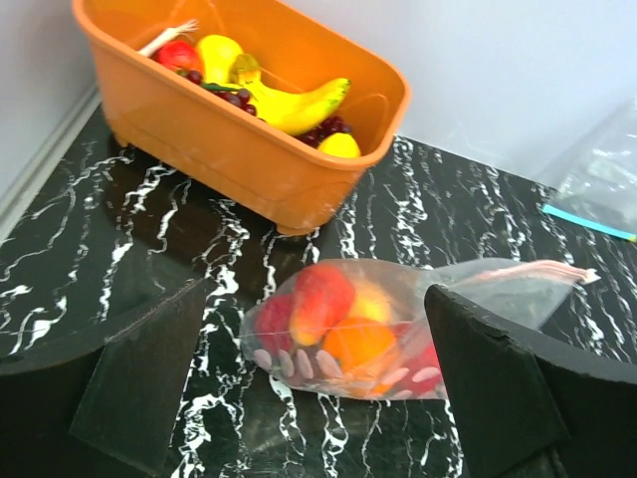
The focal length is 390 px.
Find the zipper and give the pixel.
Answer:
[542, 270]

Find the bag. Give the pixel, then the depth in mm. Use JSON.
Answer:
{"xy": [398, 319], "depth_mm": 332}

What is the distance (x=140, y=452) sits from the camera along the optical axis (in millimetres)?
98

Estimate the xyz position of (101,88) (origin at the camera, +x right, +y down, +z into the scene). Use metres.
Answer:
(-0.263, -0.185, 0.461)

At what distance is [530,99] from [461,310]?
73.2cm

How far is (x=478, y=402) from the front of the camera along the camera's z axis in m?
0.10

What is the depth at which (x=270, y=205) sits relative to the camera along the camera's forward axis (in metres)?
0.49

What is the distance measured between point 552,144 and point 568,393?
2.822ft

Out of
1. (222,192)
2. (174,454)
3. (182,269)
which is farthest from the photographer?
(222,192)

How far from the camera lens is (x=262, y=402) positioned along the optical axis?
15.88 inches

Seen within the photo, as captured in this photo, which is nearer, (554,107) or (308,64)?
(308,64)

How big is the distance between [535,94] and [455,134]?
0.501 feet

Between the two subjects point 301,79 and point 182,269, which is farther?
point 301,79

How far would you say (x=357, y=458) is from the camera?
1.325 feet

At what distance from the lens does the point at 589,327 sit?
64.2 cm

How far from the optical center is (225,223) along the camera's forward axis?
0.52 metres

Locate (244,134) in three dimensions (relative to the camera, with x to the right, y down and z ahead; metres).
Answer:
(-0.080, -0.114, 0.411)

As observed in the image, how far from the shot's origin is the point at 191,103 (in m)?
0.41

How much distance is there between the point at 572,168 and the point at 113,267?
84.1cm
